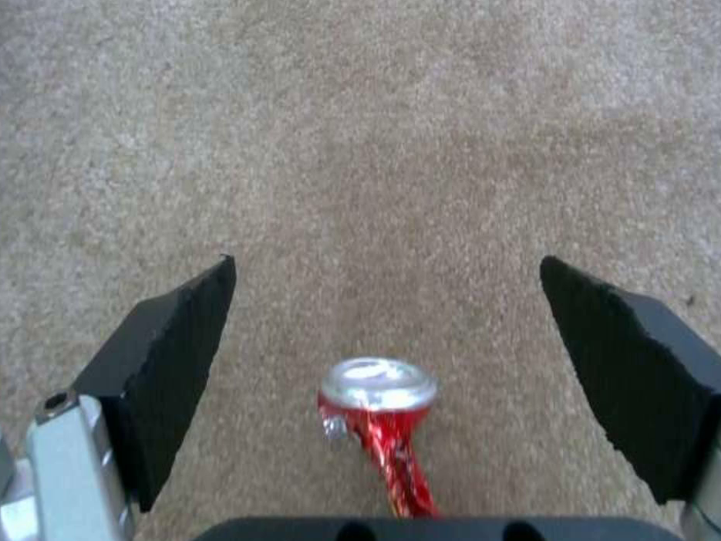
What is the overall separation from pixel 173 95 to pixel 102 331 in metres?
0.12

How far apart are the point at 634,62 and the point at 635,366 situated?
0.23 meters

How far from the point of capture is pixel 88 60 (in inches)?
9.55

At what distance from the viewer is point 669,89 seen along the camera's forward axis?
23.9 cm

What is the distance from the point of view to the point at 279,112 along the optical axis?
0.763ft

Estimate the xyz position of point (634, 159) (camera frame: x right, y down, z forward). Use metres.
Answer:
(0.167, -0.051, 0.225)

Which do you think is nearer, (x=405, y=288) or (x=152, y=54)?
(x=405, y=288)

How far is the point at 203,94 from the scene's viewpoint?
0.24 meters

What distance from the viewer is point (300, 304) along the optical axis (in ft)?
0.66

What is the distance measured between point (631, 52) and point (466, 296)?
177mm

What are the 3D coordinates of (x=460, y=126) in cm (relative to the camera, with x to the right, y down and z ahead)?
(6.2, -6.7, 23.0)

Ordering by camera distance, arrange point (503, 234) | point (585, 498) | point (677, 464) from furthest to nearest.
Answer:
point (503, 234), point (585, 498), point (677, 464)

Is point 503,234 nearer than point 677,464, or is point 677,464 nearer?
point 677,464

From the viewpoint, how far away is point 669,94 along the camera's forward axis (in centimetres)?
23.8

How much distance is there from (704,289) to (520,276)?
0.10m

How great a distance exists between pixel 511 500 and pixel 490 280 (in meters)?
0.08

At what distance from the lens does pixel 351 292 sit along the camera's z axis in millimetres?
203

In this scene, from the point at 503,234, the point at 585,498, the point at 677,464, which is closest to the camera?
the point at 677,464

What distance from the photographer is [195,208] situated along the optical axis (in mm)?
215

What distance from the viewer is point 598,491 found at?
17.8 cm

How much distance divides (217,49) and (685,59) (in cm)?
30.9

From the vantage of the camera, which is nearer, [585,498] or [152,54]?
[585,498]

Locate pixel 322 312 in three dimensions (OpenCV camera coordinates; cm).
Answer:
(-2.0, 1.7, 20.0)
